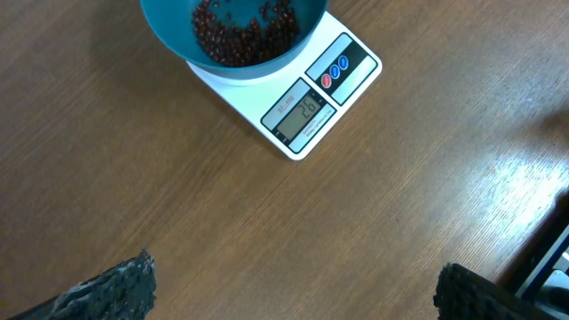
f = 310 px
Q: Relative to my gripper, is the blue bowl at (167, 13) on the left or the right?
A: Left
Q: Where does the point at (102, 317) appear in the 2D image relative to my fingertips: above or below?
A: Below
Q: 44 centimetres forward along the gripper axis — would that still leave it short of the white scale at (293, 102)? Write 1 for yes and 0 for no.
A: 0
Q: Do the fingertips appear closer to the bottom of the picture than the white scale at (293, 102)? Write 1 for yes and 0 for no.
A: 1
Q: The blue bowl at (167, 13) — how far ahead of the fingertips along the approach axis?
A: 25.4 centimetres
